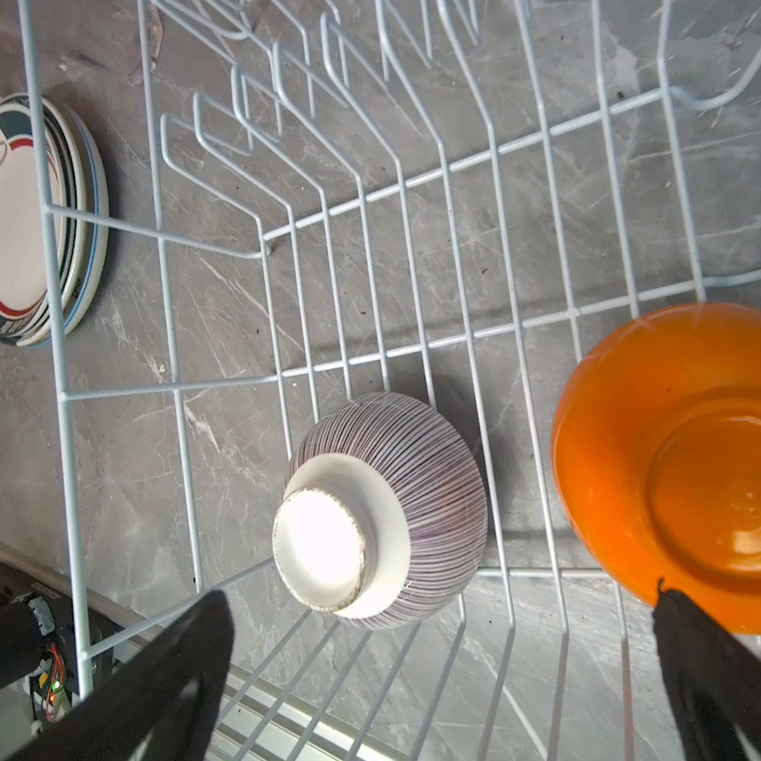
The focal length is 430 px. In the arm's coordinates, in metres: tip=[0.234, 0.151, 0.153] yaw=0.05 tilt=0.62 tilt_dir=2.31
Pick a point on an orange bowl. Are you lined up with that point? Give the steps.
Orange bowl: at (729, 463)
Spot straight below the gripper: (548, 472)
Error right in the image ≈ 0.065 m
Error up in the image ≈ 0.024 m
Image right, in the arm's axes = (cos(yaw), sin(yaw)) = (cos(0.05), sin(0.05)) = (0.999, 0.050)
Image up, in the arm's axes = (-sin(yaw), cos(yaw)) = (-0.050, 0.999)
Move = error right * image right + error up * image up = 0.065 * (0.999, 0.050) + 0.024 * (-0.050, 0.999) = (0.064, 0.027) m
Target = tip + move = (0.234, 0.151) + (0.064, 0.027) = (0.298, 0.178) m
Length of the move = sqrt(0.064^2 + 0.027^2) = 0.069 m
Lined up (within 0.02 m)? 0.069 >= 0.02, so no
